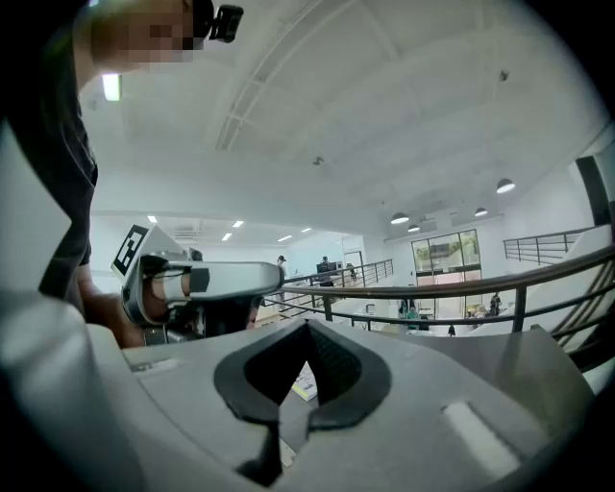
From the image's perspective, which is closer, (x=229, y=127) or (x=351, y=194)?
(x=229, y=127)

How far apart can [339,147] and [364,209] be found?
9.297 feet

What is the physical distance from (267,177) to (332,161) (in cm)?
158.6

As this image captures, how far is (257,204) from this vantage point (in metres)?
2.449

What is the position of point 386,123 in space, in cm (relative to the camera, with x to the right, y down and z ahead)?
(146.6, -231.1, 205.7)

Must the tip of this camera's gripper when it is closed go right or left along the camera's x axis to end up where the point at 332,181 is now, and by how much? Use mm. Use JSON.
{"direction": "right", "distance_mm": 684}

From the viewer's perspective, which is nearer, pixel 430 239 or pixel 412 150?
pixel 412 150

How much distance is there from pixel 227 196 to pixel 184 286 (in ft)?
8.055

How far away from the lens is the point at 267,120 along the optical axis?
186.1 centimetres

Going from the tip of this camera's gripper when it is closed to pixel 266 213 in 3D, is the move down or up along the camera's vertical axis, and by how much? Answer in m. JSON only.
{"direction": "up", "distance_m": 0.642}

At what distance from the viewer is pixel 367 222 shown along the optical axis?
202.75 inches

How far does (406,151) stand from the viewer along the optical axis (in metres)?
2.716

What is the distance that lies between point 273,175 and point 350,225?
2.722 meters

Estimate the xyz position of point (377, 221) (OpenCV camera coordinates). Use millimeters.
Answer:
(2872, -1026, 5745)

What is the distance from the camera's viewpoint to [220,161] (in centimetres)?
198.6

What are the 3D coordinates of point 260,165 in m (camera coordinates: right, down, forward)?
(-0.918, -1.530, 2.492)

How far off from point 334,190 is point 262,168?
7.049 feet

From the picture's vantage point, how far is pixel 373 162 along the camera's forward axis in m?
3.195

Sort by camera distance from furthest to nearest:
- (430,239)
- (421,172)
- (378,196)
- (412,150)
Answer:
(430,239) > (378,196) > (421,172) > (412,150)

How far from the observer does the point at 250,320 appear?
142 millimetres

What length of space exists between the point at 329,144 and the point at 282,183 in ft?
4.090

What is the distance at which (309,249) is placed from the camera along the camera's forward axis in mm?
6115

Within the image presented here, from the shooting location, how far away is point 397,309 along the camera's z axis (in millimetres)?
6301

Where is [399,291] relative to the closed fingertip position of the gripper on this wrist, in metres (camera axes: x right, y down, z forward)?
(0.580, 0.238, 0.707)

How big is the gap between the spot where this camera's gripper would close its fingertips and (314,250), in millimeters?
5933

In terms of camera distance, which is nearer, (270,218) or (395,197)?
(270,218)

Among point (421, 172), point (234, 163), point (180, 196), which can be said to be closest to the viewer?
point (180, 196)
